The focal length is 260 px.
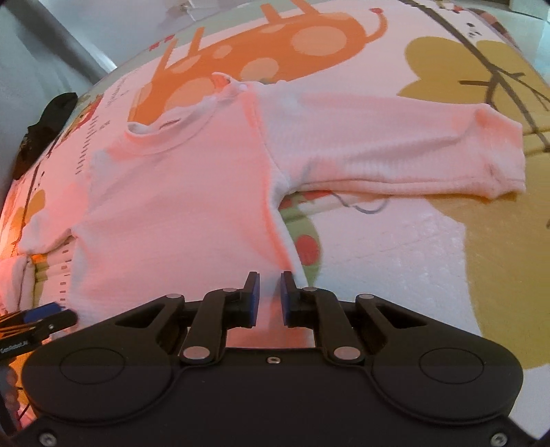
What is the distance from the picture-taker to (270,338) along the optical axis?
6.27 inches

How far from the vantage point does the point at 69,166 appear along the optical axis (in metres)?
0.343

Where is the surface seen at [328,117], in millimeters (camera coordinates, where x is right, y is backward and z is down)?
(49, -214, -89)

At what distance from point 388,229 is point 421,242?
26mm

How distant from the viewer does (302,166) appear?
191 millimetres

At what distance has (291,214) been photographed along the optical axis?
19.3cm

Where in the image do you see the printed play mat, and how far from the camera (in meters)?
(447,275), 0.144 meters

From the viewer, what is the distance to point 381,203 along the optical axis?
0.578ft

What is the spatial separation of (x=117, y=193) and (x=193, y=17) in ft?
4.837

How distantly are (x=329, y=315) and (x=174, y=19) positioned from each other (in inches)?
66.73

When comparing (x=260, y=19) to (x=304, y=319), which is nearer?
(x=304, y=319)

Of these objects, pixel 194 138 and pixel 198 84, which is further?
pixel 198 84

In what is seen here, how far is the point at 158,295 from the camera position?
196mm

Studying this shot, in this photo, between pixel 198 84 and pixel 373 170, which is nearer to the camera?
pixel 373 170

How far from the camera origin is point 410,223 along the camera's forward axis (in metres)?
0.165

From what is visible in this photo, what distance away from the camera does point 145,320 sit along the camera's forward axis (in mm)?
74

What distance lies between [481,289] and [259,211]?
0.178 metres

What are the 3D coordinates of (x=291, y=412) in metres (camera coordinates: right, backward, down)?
(0.003, -0.038, 0.037)
